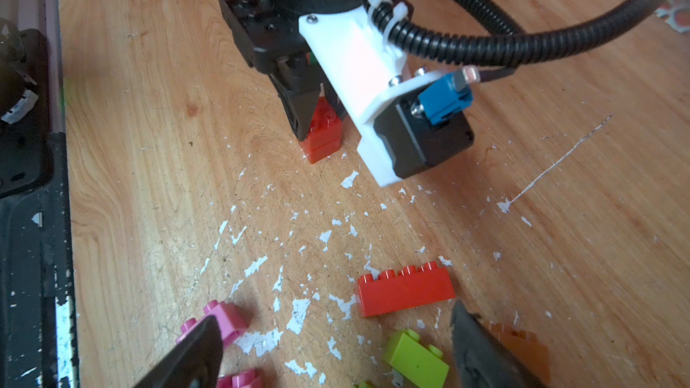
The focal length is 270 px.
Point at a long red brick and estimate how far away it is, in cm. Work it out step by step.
Location: (404, 292)
Edges: (359, 297), (450, 279)
Apparent span = √((450 - 359)² + (297 - 279)²) = 93 px
True span ≈ 6.4 cm
Distance = focal length · true span / apparent span = 270 · 6.4 / 93 = 18.6 cm
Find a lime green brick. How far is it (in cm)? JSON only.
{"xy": [417, 359], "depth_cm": 16.9}
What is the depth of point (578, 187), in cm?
25.7
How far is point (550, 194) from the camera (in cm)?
25.3
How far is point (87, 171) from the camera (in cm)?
24.9
